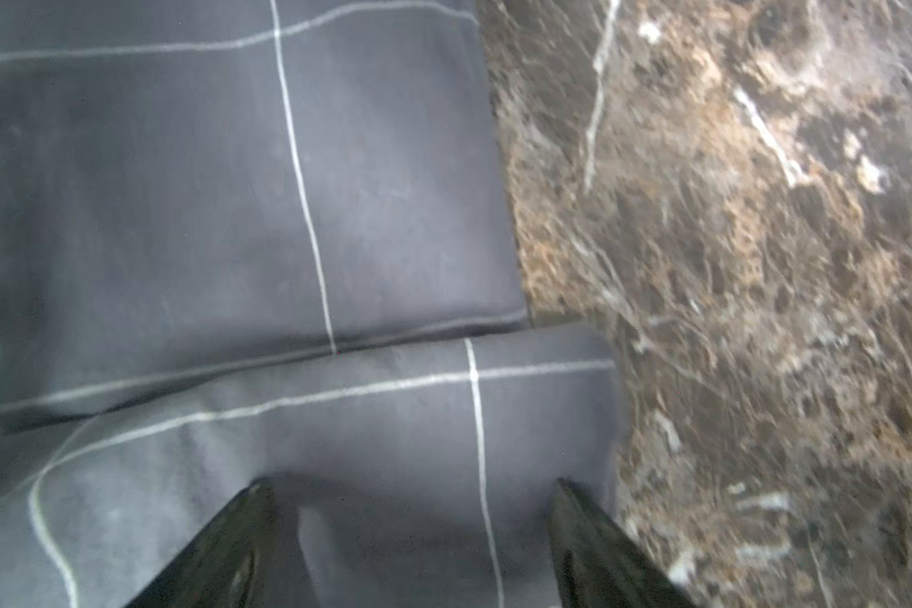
How far should the end effector advance along its axis to be level with the fabric at (x=412, y=448)?
-> 1.0 centimetres
Before approaching the fabric at (x=412, y=448), how far must I move horizontally and vertically to be lined up?
-> Right by 0.1 centimetres / up by 0.5 centimetres
